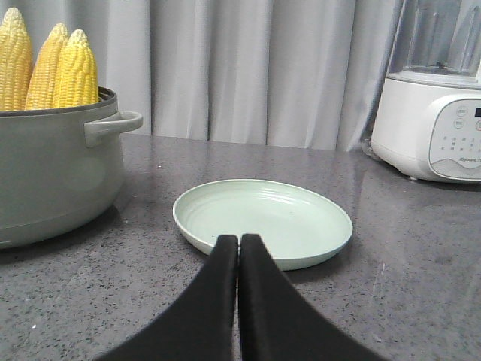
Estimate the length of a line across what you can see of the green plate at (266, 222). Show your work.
Actual size ~ 19.4 cm
Edges: (174, 203), (348, 240)
Size in the image = sqrt((348 - 174)**2 + (240 - 203)**2) = 178 px
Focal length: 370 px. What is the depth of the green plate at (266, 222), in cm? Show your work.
Depth = focal length * actual size / size in the image = 370 * 19.4 / 178 = 40.3 cm
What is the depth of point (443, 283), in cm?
37.0
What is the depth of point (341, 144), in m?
0.836
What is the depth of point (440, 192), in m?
0.626
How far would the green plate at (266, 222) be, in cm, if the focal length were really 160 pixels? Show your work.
Depth = focal length * actual size / size in the image = 160 * 19.4 / 178 = 17.4 cm
